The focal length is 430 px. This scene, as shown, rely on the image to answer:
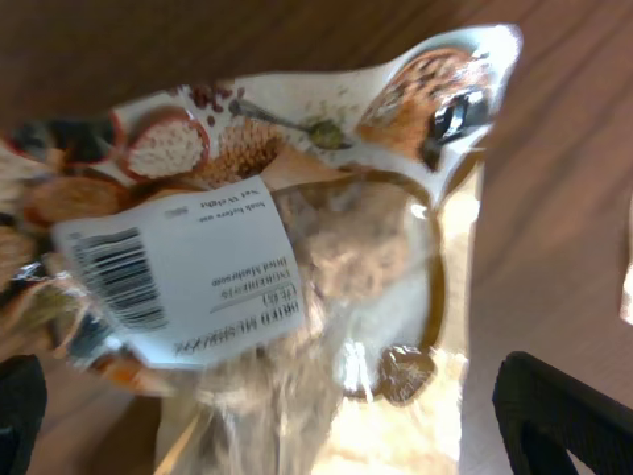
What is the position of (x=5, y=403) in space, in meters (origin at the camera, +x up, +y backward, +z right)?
(-0.031, -0.075, -0.059)

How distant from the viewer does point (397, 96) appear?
5.56 inches

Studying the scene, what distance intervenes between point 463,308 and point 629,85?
100 mm

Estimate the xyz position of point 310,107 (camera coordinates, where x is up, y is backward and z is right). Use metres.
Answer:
(0.043, -0.142, -0.002)

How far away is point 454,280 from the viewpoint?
0.540 ft

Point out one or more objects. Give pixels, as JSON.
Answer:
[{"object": "snack pouch", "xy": [249, 264]}]

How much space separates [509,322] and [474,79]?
0.312 ft

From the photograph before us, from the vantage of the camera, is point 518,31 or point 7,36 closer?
point 7,36

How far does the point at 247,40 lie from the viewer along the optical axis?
137 millimetres

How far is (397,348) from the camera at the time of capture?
0.165 m

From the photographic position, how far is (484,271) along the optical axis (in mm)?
170

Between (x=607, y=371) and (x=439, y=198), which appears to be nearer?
(x=439, y=198)

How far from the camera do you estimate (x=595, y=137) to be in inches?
6.58

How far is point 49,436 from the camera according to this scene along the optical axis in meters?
0.152

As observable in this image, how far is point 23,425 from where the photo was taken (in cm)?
8.2

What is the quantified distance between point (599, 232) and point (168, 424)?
181 mm

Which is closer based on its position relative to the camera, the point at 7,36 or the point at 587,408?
the point at 587,408
